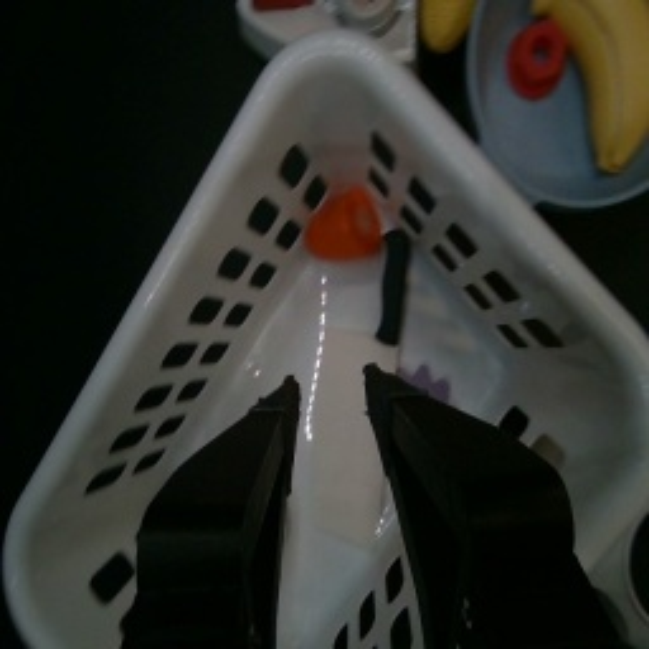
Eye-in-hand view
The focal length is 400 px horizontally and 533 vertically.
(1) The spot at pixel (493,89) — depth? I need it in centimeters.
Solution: 26.2 centimeters
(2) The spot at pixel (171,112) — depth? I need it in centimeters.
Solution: 30.6 centimeters
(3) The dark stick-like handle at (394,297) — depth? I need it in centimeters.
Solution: 26.0 centimeters
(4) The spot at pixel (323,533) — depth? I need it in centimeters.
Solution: 28.3 centimeters
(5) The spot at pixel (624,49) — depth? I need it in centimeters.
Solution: 22.7 centimeters
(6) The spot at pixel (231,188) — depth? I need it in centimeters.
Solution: 18.2 centimeters
